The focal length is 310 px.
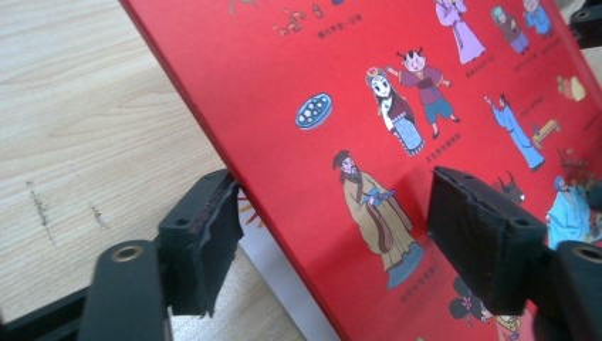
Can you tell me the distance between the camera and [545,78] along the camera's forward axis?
12.6cm

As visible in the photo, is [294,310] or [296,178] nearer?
[296,178]

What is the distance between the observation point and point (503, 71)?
0.115m

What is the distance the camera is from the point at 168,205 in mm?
164

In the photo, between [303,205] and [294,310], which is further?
[294,310]

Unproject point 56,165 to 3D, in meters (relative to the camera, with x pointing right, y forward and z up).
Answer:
(-0.133, 0.166, 0.002)

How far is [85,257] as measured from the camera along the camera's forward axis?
5.70 inches

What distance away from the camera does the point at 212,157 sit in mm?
183

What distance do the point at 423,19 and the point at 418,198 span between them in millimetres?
62

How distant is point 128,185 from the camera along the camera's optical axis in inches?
6.56

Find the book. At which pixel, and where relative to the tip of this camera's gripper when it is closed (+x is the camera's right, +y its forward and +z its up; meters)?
(396, 85), offset (0.019, -0.017, 0.033)

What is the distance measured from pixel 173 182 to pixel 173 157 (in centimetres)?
1.7

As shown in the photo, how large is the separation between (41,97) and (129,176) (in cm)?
8.4

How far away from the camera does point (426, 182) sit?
9.3 centimetres

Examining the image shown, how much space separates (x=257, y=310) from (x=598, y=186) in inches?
6.03

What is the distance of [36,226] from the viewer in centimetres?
14.9

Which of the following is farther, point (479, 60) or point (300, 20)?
point (479, 60)

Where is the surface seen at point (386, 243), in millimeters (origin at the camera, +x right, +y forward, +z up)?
(24, 86, -21)
